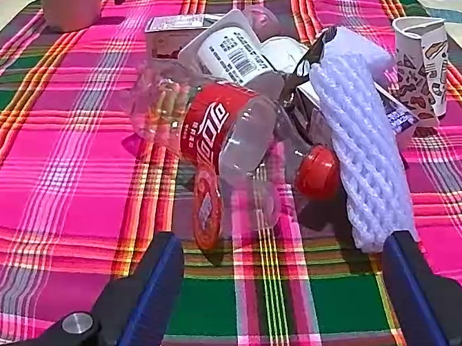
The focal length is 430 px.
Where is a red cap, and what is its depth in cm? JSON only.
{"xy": [319, 173], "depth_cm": 22.9}
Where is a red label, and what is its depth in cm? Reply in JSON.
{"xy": [216, 107], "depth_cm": 24.3}
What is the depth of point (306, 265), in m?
0.224
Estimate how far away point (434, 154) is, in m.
0.308
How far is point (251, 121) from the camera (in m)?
0.249
